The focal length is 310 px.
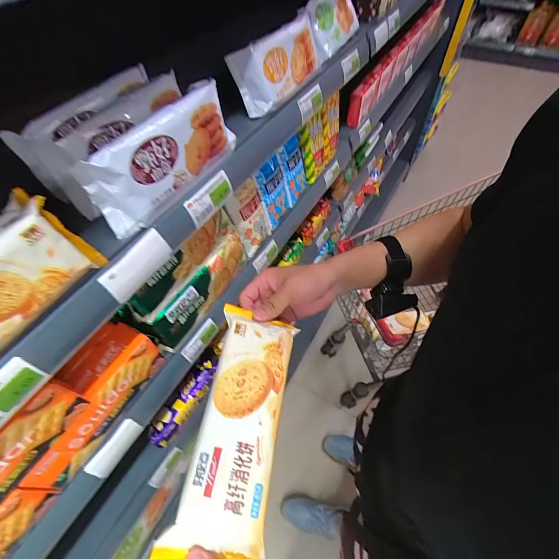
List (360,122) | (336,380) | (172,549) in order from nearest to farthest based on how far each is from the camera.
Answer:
1. (172,549)
2. (360,122)
3. (336,380)

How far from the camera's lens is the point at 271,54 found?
0.457 m

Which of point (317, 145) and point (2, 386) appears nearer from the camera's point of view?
point (2, 386)

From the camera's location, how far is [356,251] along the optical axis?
1.366ft

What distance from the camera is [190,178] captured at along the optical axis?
0.395m

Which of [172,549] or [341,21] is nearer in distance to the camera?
[172,549]

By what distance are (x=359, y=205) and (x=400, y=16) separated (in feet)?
2.126

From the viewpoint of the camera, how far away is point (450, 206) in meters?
0.968

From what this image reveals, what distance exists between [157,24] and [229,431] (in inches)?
19.09

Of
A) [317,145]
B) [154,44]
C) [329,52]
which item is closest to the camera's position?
[154,44]

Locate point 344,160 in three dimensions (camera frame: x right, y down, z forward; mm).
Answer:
(181, -330, 868)

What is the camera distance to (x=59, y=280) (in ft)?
0.970

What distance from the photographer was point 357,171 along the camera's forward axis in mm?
1063

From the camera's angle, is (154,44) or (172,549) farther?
(154,44)

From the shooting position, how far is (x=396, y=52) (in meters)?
0.924

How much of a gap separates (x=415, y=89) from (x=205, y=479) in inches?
64.46

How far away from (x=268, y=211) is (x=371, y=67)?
0.562 meters

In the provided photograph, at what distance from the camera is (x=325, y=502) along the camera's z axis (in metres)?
1.098

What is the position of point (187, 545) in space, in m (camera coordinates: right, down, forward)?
(-0.070, 0.204, 0.241)

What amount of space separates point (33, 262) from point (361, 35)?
0.732m

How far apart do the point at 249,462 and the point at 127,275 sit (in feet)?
0.758

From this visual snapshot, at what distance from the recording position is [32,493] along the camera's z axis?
37.9 centimetres

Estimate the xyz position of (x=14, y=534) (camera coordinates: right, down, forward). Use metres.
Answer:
(-0.316, 0.305, 0.375)
